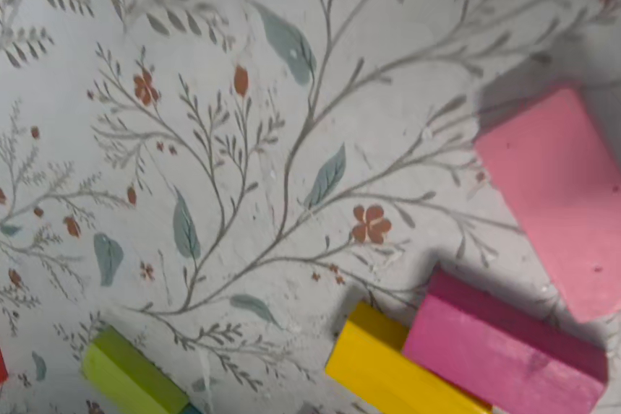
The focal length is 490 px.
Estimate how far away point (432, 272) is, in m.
0.176
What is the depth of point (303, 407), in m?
0.231
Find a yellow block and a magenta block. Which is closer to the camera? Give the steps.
Yellow block: pixel (367, 363), depth ≈ 18.5 cm
Magenta block: pixel (473, 339), depth ≈ 16.2 cm
Depths: 16.2 < 18.5
Closer: magenta block
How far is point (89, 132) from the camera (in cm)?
22.4
